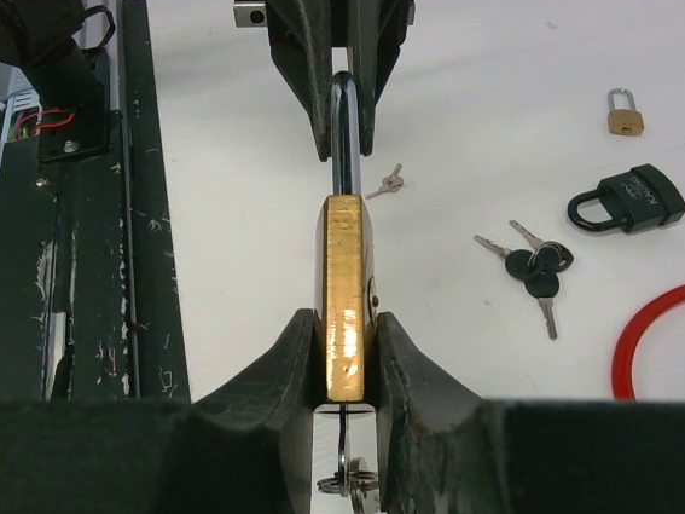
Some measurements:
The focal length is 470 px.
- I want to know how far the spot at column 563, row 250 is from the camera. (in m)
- 0.389m
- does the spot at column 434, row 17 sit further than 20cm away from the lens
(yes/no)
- yes
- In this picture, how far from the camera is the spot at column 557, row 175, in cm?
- 44.4cm
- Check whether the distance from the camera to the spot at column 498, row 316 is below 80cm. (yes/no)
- yes
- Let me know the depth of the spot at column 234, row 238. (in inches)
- 16.7in
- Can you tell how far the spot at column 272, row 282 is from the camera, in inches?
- 15.6in
